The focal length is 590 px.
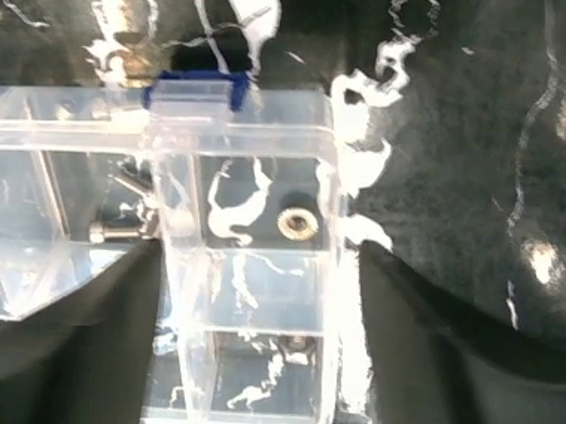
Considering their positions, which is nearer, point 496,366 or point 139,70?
point 496,366

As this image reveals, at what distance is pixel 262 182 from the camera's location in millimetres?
197

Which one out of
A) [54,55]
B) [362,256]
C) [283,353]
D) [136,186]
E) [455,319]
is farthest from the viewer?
[283,353]

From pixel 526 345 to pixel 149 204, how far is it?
0.485 feet

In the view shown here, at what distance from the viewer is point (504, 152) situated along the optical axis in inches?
7.29

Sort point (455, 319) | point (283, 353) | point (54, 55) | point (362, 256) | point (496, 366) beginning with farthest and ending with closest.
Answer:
1. point (283, 353)
2. point (54, 55)
3. point (362, 256)
4. point (455, 319)
5. point (496, 366)

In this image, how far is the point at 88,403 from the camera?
0.09 m

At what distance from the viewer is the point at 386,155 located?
0.618 feet

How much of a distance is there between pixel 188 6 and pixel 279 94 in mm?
36

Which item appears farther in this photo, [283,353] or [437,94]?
[283,353]

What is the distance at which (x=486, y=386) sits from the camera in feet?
0.22

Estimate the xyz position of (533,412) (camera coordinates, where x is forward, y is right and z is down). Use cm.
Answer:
(5.5, 2.3, 1.8)

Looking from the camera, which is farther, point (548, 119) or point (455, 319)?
point (548, 119)

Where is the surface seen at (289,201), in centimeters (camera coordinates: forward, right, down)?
(20.2, 0.2, -0.4)

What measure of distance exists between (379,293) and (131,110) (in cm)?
8.6

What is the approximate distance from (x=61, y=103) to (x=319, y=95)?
76 mm

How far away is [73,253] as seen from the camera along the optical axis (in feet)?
0.69

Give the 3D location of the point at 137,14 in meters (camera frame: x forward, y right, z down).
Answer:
(0.164, -0.042, -0.057)

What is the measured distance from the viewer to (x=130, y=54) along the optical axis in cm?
17.2

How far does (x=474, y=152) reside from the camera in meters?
0.19

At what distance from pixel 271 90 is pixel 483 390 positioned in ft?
0.41

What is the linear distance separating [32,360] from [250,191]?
0.13 m

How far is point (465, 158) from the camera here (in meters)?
0.19
